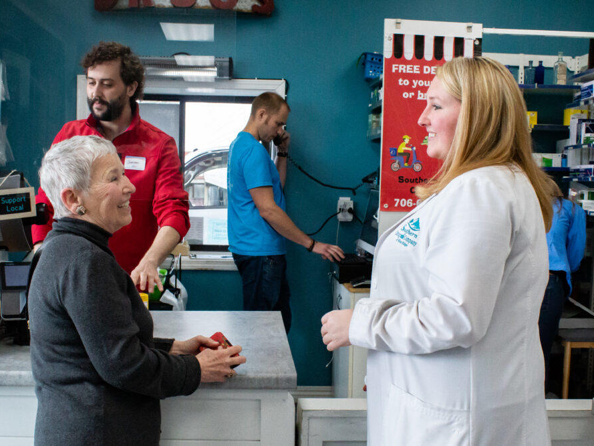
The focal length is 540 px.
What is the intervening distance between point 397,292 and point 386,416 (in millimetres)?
282

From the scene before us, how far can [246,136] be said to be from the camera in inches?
125

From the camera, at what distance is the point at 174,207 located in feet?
6.79

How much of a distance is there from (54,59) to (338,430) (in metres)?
1.88

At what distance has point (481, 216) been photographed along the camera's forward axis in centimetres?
100

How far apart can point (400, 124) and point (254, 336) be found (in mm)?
1507

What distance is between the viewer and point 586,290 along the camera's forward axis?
153 inches

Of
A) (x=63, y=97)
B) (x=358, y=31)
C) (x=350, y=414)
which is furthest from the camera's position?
(x=358, y=31)

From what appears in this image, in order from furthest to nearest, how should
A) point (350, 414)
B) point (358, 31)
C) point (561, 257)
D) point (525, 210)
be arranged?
point (358, 31) → point (561, 257) → point (350, 414) → point (525, 210)

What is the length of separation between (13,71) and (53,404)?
5.34ft

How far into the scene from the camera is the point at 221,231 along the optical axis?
163 inches

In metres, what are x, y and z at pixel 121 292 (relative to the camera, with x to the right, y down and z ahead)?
(-0.38, 0.15, 1.16)

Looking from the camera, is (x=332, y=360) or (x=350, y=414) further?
(x=332, y=360)

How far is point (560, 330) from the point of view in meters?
3.54

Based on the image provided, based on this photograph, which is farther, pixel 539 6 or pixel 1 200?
pixel 539 6

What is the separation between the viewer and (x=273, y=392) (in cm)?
139

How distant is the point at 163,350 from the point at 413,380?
0.63 m

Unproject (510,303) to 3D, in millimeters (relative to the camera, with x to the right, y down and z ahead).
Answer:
(424, 160, 1076)

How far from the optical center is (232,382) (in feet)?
4.45

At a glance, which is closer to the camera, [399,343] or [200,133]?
[399,343]

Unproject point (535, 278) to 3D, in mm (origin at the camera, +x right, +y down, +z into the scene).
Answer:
(475, 110, 1076)

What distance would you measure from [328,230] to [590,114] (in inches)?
79.1

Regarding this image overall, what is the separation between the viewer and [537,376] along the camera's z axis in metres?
1.14
